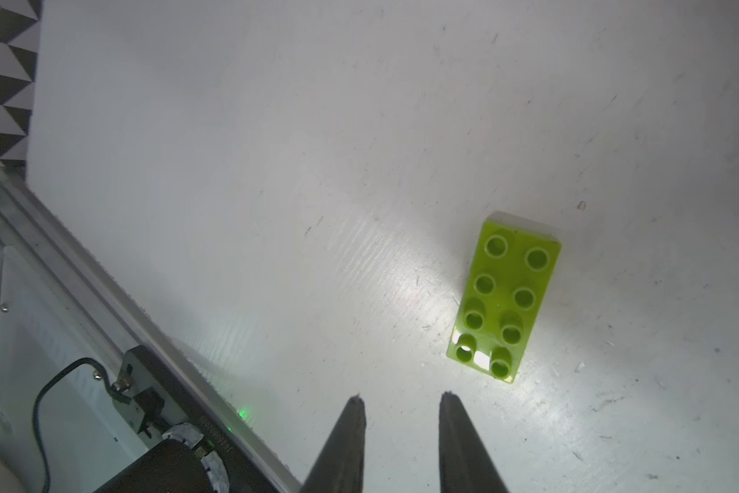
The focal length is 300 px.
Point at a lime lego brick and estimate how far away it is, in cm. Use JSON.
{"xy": [506, 294], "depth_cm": 12.7}
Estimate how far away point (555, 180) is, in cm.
12.1
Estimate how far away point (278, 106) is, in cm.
15.9
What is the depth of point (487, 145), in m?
0.127
